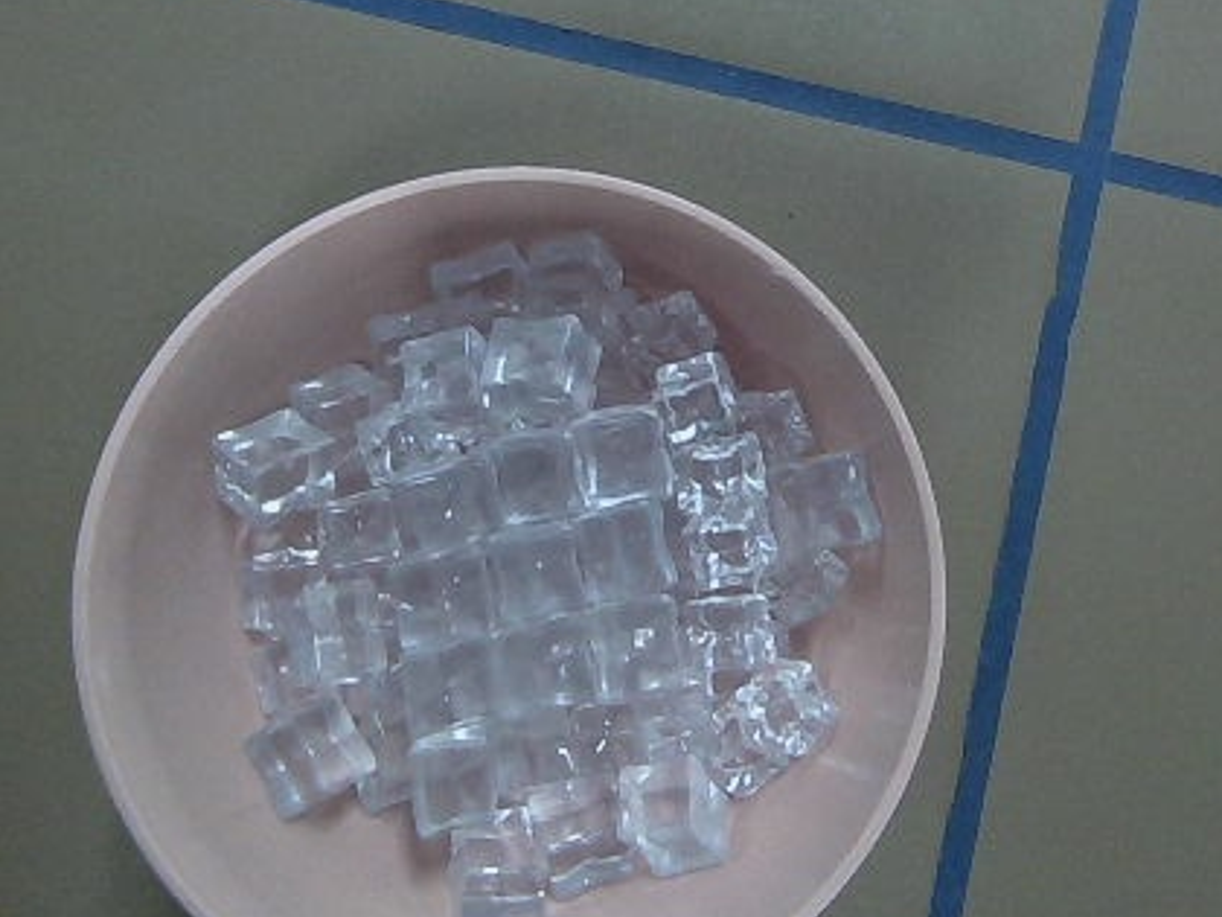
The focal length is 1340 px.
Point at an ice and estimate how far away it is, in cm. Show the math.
Position in the image: (272, 467)
Endpoints: (219, 488), (334, 445)
Size in pixels = √((334 - 219)² + (488 - 445)²) = 123 px
True size ≈ 3.1 cm
Distance = focal length × true size / size in pixels = 1340 × 3.1 / 123 = 33.8 cm
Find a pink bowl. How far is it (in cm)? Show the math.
Position in the image: (330, 903)
Endpoints: (74, 602), (941, 602)
Size in pixels = 941 - 74 = 867 px
True size ≈ 20.1 cm
Distance = focal length × true size / size in pixels = 1340 × 20.1 / 867 = 31.1 cm
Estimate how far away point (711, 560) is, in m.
0.36
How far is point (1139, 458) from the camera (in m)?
0.42
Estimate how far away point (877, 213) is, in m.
0.42
